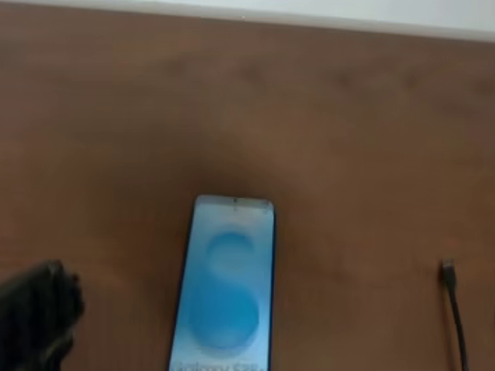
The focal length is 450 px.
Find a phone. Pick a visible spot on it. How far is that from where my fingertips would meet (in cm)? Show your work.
Where the fingertips would meet: pixel (287, 290), depth ~ 9.5 cm
Phone: pixel (226, 297), depth ~ 35.7 cm
Forward = object depth - fingertip depth = 35.7 - 9.5 = 26.2 cm
Right of the fingertips ~ -5.2 cm
Down from the fingertips ~ 9.9 cm
Total distance = sqrt(forward**2 + right**2 + down**2) = sqrt(26.2**2 + (-5.2)**2 + 9.9**2) = 28.5 cm
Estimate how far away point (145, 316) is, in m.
0.35
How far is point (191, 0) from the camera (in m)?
0.56
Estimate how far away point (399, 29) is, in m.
0.62
